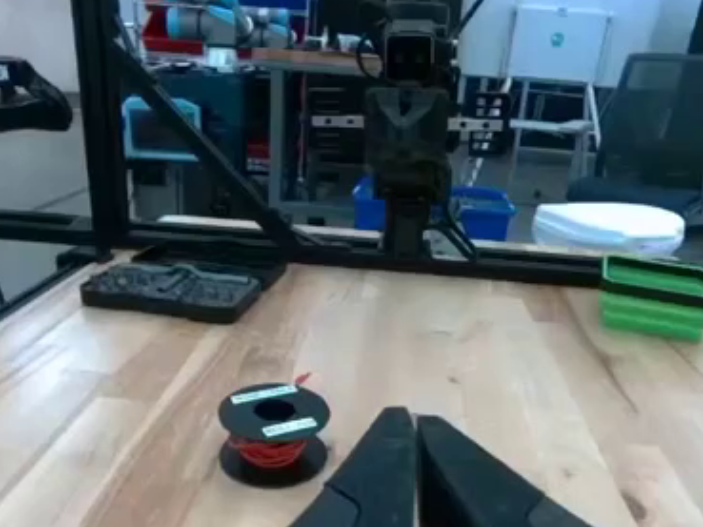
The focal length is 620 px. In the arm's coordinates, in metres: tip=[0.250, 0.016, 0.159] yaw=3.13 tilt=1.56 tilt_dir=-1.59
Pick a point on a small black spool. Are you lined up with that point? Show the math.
Small black spool: pixel (263, 406)
Spot straight below the gripper: below the image
Offset right in the image ≈ -0.061 m
Offset up in the image ≈ 0.240 m
Image right, in the arm's axes = (cos(yaw), sin(yaw)) = (cos(3.13), sin(3.13)) = (-1.000, 0.012)
Image up, in the arm's axes = (-sin(yaw), cos(yaw)) = (-0.012, -1.000)
Move = offset right × image right + offset up × image up = -0.061 × (-1.000, 0.012) + 0.240 × (-0.012, -1.000) = (0.058, -0.241) m
Target = tip + move = (0.250, 0.016) + (0.058, -0.241) = (0.308, -0.225) m
Distance to move = √(0.058² + (-0.241)²) = 0.248 m
Lined up (within 0.02 m)? 0.248 ≥ 0.02, so no
